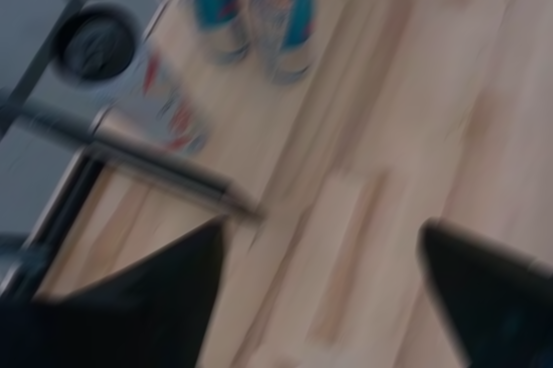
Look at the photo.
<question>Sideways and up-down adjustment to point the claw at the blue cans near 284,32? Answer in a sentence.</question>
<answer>Getting the TCP in line with the blue cans near 284,32 takes 1.0 in left and 2.9 in up.</answer>
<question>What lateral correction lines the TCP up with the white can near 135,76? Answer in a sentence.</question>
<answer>Relative to the jaws, the side-to-side position of the white can near 135,76 is 4.6 in left.</answer>
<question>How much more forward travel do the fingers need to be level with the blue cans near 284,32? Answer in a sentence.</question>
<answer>The axial distance from the jaws to the blue cans near 284,32 is 8.3 in.</answer>
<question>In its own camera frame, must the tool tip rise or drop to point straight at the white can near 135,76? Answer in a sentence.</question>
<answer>To be aimed dead at the white can near 135,76, I should move in my camera view up.</answer>
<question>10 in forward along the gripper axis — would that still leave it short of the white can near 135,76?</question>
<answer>No.</answer>
